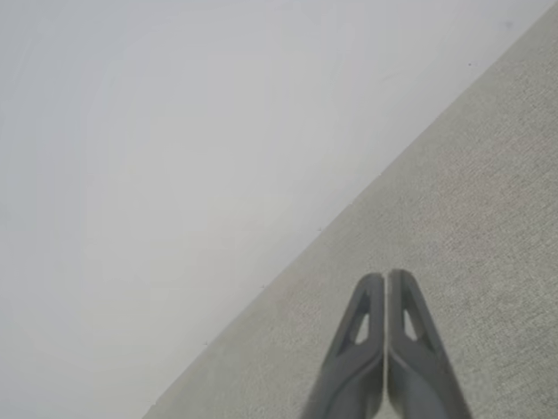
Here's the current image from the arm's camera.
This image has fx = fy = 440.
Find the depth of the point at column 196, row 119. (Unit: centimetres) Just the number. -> 60.4
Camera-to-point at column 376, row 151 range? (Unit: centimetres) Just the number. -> 60.9
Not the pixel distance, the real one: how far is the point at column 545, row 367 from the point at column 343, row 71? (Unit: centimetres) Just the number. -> 46.8
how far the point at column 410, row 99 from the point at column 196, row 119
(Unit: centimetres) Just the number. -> 28.3
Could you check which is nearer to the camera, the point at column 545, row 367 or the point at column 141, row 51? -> point at column 545, row 367
